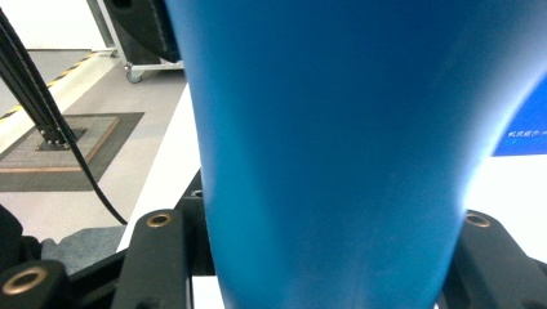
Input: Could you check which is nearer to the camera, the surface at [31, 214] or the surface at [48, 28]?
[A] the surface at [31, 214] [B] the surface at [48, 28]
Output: [A]
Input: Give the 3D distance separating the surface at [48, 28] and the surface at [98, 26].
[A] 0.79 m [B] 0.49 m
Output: [B]
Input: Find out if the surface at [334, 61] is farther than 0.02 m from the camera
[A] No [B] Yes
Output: [B]
